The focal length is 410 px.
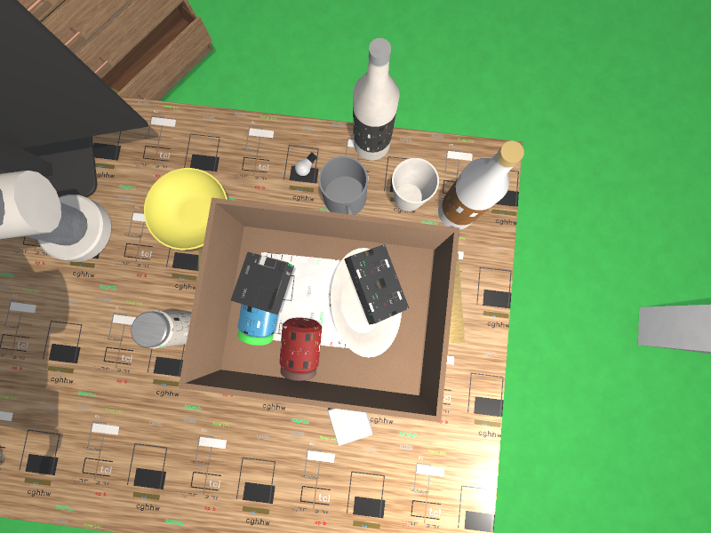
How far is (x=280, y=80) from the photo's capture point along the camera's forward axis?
74.22 inches

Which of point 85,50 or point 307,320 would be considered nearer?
point 307,320

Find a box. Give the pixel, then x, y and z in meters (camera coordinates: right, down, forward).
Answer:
[262,282], at (-0.151, 0.027, 0.669)

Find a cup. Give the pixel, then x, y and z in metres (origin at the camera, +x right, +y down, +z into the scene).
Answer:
(414, 183), at (0.119, -0.167, 0.832)

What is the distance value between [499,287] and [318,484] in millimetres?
511

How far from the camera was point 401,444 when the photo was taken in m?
0.780

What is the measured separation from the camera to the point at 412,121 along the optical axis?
6.097 ft

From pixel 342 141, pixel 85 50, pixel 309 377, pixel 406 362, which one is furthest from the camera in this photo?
pixel 85 50

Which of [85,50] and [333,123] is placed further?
[85,50]

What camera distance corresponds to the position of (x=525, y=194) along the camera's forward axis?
1.814m

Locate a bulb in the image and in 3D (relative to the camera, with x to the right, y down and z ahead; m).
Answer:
[305,164], at (-0.100, -0.202, 0.819)

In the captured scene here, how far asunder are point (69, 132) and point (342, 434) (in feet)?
2.391

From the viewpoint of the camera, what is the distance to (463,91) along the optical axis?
1876 millimetres

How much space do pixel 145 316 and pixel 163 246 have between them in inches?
8.49

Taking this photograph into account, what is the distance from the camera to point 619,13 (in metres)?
1.921

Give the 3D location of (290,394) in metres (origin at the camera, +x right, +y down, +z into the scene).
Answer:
(-0.101, 0.199, 0.640)

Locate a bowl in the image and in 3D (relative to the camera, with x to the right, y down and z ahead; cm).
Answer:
(181,207), at (-35.0, -11.9, 83.2)

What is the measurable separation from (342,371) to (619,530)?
161.3cm

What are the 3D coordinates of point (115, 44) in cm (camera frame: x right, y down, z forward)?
(-87.2, -80.5, 149.8)

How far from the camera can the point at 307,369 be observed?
72.7 cm

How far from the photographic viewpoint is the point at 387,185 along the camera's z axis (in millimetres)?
843
